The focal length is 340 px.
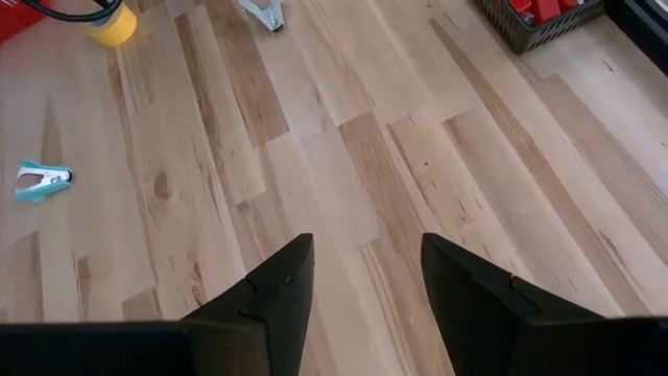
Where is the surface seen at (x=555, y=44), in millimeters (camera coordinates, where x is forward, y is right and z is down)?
(316, 203, -135)

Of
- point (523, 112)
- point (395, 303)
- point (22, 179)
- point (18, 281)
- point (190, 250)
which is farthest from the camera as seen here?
point (22, 179)

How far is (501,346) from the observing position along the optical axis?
6.4 cm

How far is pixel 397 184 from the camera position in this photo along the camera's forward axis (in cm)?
30.9

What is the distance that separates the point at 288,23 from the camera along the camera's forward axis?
0.392 meters

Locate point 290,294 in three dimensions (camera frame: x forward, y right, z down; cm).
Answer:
(7.4, -1.1, 2.3)

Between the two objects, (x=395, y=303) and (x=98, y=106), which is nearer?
(x=395, y=303)

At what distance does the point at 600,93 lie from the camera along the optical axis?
0.294 m

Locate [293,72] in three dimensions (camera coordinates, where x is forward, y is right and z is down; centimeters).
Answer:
(37.0, -5.2, -12.6)

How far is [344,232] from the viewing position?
0.306 metres

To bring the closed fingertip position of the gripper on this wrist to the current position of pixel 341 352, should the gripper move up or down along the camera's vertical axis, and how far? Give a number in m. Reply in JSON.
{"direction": "down", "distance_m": 0.117}

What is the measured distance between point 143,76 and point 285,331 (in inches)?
17.64

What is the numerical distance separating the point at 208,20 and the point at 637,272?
0.505m

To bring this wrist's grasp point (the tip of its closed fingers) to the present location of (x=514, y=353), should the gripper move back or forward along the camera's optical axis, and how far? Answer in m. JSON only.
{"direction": "back", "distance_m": 0.049}

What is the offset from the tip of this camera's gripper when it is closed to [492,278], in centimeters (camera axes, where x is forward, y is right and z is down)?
(-3.6, 2.2, 0.1)

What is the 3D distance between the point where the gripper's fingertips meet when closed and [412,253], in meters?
0.190

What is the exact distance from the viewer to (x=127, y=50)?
435mm

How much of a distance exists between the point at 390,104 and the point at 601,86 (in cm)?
18.6

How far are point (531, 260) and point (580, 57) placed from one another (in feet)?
0.637

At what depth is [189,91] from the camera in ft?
1.288

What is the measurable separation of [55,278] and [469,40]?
49.6 centimetres

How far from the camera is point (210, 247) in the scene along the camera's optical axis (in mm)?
329

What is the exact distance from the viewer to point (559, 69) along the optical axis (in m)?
0.308

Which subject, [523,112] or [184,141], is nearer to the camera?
[523,112]

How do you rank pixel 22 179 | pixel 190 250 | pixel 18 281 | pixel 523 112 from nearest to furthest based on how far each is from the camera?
pixel 523 112 < pixel 190 250 < pixel 18 281 < pixel 22 179

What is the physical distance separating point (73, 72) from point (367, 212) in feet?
1.444

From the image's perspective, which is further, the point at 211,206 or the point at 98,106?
the point at 98,106
